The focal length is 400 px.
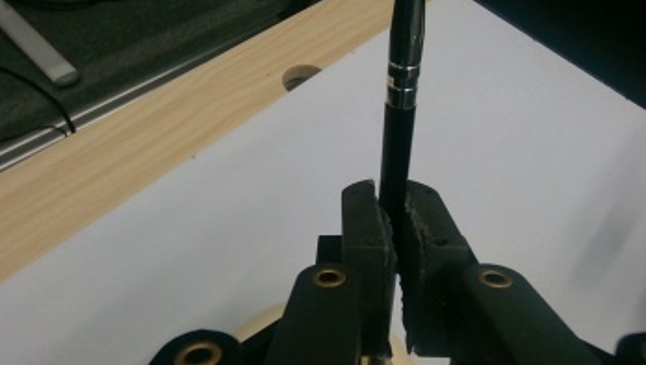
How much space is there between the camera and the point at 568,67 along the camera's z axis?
1.468 ft

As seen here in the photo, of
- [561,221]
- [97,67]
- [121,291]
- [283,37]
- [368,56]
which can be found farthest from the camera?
[97,67]

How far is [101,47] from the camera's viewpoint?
4.354 feet

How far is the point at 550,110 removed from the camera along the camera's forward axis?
409mm

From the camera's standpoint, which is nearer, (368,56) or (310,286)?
(310,286)

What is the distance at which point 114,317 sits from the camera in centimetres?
26.6

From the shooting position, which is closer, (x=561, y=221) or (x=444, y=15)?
(x=561, y=221)

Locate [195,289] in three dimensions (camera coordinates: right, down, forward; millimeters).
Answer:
(-86, 73, 279)

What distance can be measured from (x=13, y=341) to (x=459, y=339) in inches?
11.30

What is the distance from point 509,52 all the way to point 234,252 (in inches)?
14.82

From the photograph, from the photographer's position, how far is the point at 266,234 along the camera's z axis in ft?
1.002

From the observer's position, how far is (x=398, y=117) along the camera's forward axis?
3.48 inches

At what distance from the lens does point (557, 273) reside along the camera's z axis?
312 millimetres

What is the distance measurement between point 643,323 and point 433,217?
324mm

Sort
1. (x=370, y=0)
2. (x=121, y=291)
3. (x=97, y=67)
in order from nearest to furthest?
(x=121, y=291)
(x=370, y=0)
(x=97, y=67)

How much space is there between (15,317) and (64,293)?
0.027 m

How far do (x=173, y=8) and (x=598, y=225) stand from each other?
1504 millimetres

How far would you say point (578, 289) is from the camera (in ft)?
1.006

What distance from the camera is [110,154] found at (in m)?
0.357

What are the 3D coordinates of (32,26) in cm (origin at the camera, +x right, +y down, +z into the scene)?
(-91.6, -49.3, 134.3)

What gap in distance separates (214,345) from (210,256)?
24.2 centimetres

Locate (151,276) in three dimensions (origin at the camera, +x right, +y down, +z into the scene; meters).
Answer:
(-0.116, 0.065, 0.281)

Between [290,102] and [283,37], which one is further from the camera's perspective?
[283,37]
